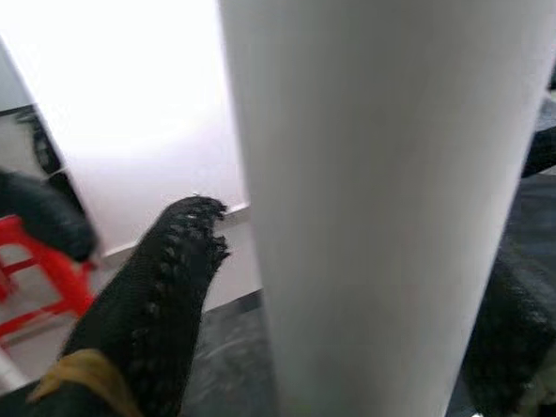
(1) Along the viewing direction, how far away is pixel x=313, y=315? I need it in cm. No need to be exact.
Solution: around 6 centimetres
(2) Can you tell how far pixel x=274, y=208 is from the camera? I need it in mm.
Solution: around 61 millimetres
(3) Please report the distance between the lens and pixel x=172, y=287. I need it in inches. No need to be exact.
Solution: around 3 inches
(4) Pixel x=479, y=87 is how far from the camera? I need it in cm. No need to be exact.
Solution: around 5 centimetres
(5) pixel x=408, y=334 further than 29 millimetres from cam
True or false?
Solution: true
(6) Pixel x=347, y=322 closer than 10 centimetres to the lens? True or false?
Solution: true
